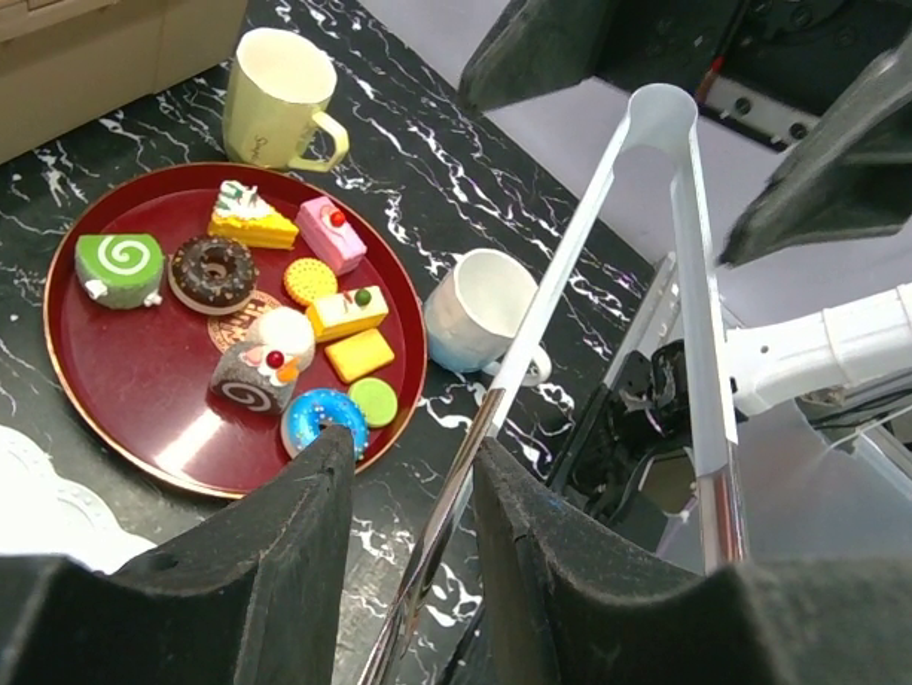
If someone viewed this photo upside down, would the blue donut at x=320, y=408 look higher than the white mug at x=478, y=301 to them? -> Yes.
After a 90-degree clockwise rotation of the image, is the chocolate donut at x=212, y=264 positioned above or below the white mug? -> Above.
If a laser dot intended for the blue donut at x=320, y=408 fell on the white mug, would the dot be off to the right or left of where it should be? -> Right.
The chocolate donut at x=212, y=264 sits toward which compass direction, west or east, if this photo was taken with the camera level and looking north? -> West.
